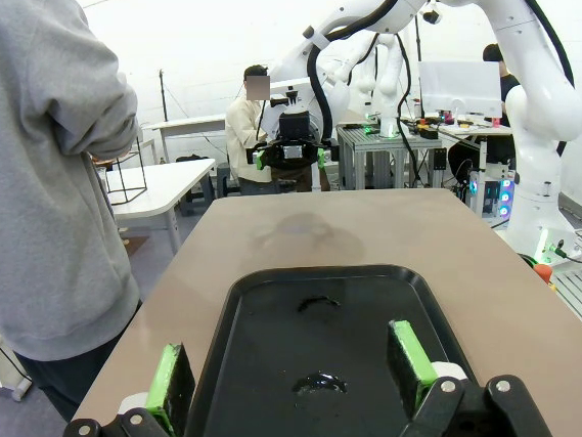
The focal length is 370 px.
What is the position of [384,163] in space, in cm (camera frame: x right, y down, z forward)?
(68.3, -40.6, 264.8)

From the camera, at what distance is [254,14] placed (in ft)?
11.139

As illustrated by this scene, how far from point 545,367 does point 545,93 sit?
0.511 meters

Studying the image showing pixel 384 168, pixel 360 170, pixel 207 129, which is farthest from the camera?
pixel 207 129

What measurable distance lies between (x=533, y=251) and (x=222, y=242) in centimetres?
67.8

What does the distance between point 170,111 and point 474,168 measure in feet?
9.926

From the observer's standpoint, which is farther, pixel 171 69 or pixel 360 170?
pixel 171 69

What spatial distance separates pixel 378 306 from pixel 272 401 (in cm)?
19.3

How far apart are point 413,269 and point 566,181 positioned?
3.419m

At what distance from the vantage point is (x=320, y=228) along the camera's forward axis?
2.289 feet

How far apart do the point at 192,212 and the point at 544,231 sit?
3031 mm

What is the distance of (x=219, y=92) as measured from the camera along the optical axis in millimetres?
3658

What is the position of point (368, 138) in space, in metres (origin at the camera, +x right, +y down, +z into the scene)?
(0.516, -0.529, 2.390)

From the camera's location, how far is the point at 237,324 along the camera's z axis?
1.444ft

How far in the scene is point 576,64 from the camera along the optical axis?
7.575 ft

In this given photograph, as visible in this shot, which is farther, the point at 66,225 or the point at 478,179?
the point at 478,179

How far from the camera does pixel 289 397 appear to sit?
1.064ft

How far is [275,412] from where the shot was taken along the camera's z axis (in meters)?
0.308

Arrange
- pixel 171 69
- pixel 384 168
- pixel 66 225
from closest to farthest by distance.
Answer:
pixel 66 225
pixel 384 168
pixel 171 69

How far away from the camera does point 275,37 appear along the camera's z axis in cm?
346.9

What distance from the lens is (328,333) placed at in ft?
1.352

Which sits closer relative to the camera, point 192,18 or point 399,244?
point 399,244

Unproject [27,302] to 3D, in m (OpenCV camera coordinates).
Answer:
(-0.329, 0.103, 0.373)
